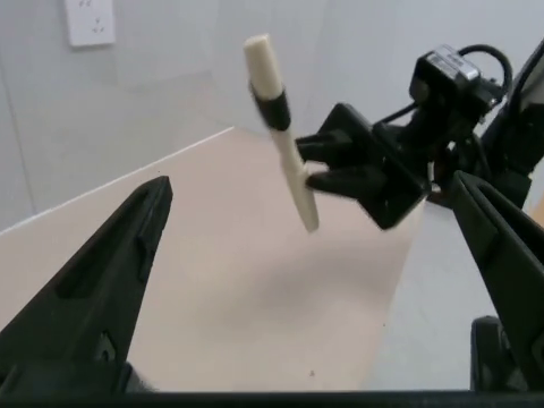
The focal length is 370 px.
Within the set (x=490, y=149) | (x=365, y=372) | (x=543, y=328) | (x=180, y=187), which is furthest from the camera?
(x=180, y=187)

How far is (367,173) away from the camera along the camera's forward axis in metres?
0.326

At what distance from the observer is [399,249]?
0.781 meters

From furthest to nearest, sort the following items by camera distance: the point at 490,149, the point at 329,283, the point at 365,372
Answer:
the point at 329,283
the point at 365,372
the point at 490,149

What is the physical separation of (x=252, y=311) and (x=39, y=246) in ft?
1.219

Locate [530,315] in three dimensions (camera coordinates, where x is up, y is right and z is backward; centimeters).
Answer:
(-2.6, 6.1, -8.4)

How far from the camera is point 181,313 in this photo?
0.543 meters

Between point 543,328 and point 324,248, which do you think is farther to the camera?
point 324,248

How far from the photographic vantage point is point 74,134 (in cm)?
67.5

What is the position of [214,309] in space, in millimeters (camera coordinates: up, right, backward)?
(-160, -86, -558)

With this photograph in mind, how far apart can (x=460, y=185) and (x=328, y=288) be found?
53.8 cm

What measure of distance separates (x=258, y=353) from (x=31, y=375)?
18.61 inches

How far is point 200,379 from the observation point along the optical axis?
0.457 m

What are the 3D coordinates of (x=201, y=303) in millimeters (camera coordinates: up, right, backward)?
(-151, -108, -566)

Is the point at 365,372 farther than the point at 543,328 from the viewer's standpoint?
Yes

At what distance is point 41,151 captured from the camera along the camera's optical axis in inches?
25.27

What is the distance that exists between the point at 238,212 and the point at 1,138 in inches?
16.82

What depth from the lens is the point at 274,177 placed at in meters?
0.967

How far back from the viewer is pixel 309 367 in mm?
493

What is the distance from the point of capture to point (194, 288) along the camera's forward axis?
59.0 centimetres

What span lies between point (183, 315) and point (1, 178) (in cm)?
37.3

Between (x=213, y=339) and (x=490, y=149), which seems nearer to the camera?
(x=490, y=149)
